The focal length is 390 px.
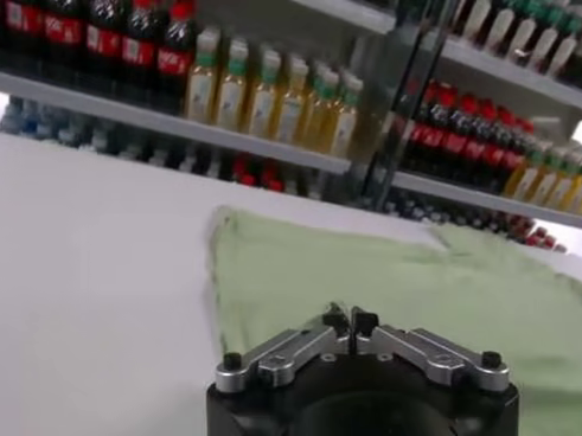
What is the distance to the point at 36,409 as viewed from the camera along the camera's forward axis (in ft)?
0.689

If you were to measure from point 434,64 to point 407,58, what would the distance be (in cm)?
6.1

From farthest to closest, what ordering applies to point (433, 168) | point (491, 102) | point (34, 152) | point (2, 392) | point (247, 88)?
point (491, 102) > point (433, 168) > point (247, 88) > point (34, 152) > point (2, 392)

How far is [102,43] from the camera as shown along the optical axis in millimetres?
854

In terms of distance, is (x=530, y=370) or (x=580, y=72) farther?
(x=580, y=72)

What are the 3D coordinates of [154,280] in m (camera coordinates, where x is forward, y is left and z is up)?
(0.319, 0.107, -0.049)

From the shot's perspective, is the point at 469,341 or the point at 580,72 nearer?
the point at 469,341

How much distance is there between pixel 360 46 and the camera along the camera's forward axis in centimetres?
122.3

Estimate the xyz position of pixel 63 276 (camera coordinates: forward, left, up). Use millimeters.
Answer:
(296, 164, -43)

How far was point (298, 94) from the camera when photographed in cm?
95.7

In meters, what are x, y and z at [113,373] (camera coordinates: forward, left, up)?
(0.238, 0.104, -0.092)

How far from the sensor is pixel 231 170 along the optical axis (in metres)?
1.131

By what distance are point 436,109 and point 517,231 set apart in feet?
2.072

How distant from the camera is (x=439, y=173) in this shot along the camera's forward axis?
1.107 metres

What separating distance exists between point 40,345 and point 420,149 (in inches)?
39.46

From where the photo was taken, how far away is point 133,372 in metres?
0.242

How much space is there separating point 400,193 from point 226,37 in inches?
27.52

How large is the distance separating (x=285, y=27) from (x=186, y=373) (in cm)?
113.8

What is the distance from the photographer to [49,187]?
0.391 m

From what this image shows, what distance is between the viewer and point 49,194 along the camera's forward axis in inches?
14.96

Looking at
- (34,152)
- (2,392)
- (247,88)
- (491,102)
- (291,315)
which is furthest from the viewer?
(491,102)

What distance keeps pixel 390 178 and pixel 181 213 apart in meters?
0.648

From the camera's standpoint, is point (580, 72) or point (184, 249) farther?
point (580, 72)
